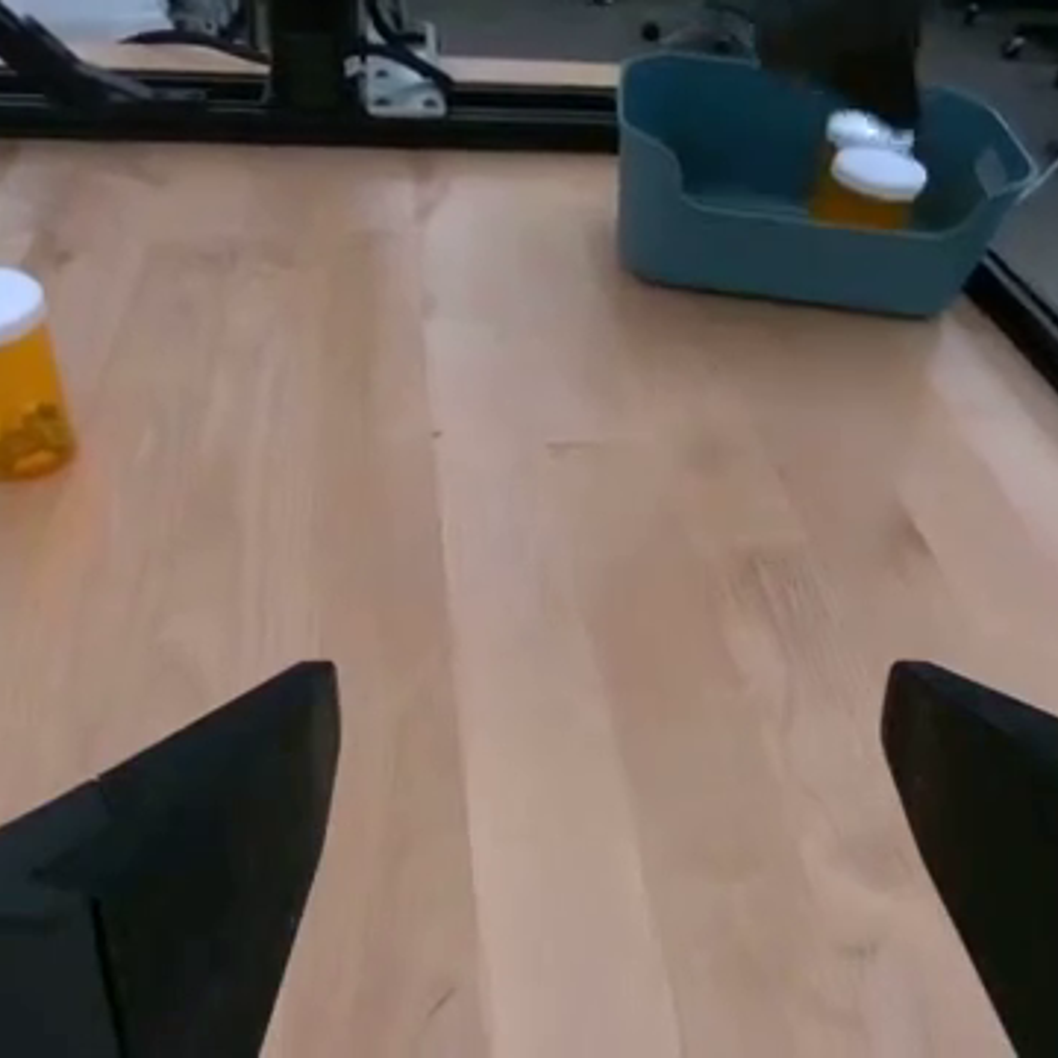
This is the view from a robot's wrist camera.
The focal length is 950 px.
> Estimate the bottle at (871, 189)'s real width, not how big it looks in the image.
Maybe 4.7 centimetres.
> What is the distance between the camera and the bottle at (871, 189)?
It's roughly 46.0 centimetres from the lens.
